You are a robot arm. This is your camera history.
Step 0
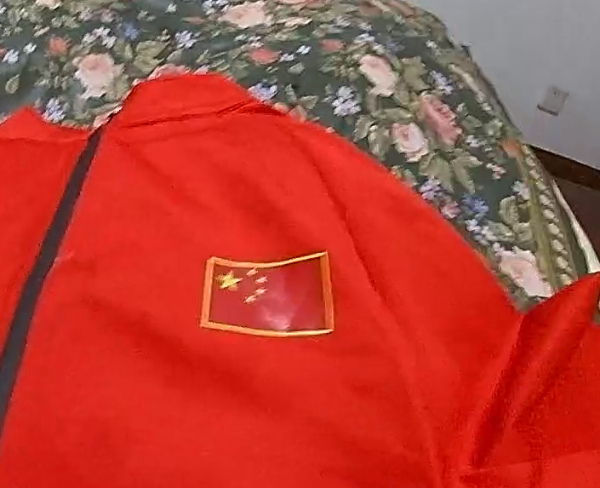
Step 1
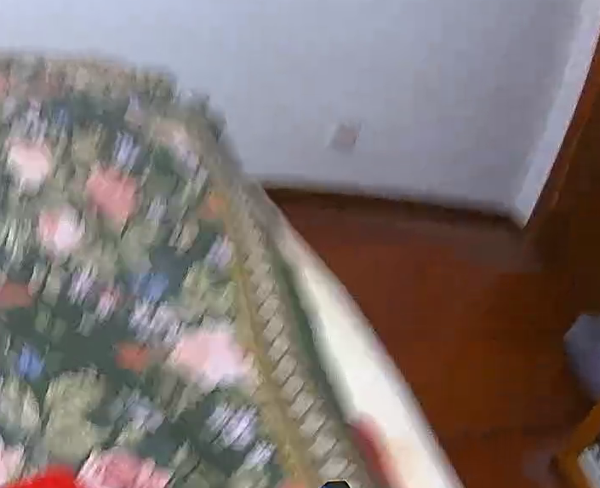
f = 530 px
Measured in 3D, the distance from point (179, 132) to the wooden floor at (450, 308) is 109.3 cm.
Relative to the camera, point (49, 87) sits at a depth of 48.5 cm.
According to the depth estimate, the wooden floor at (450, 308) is 145.3 cm from the camera.
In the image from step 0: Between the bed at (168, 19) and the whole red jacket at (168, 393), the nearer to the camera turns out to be the whole red jacket.
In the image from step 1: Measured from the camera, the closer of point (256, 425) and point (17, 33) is point (256, 425).
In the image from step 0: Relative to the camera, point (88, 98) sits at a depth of 44.8 cm.
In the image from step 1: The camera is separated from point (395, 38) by 148.2 cm.
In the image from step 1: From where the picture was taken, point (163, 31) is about 124.5 cm away.
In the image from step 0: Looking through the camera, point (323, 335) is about 22.9 cm away.
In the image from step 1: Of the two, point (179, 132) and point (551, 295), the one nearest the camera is point (179, 132).
